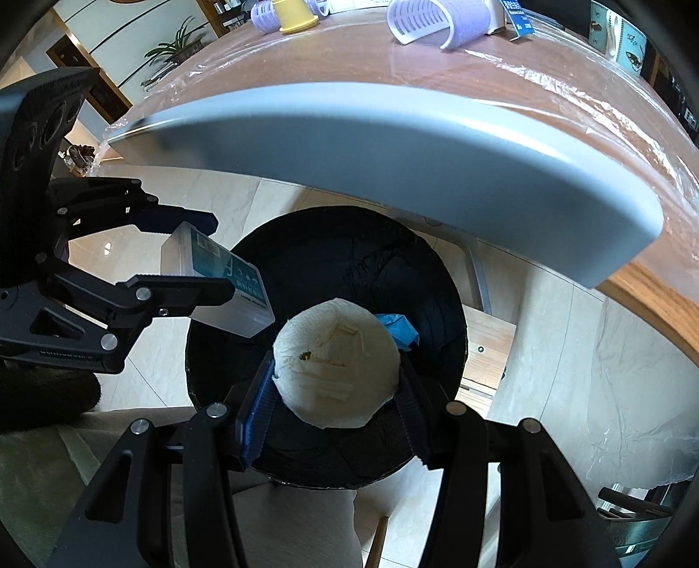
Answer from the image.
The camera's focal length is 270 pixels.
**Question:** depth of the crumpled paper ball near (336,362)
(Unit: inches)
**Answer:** 3.9 inches

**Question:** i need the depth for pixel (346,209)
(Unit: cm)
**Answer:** 22.6 centimetres

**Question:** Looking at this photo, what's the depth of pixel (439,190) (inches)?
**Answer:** 2.5 inches

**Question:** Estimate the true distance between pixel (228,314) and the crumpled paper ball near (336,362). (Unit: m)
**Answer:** 0.086 metres

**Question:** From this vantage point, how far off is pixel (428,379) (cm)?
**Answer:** 9.0 centimetres

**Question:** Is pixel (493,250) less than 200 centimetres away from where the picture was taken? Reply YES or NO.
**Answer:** YES

